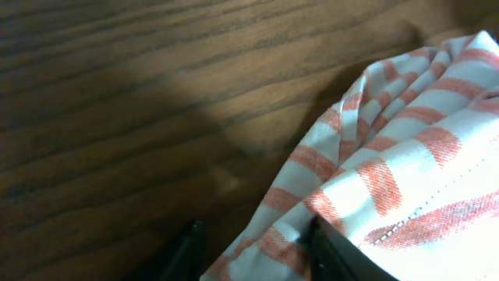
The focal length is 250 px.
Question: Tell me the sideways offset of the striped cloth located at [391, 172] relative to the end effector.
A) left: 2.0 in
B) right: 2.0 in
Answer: B) right: 2.0 in

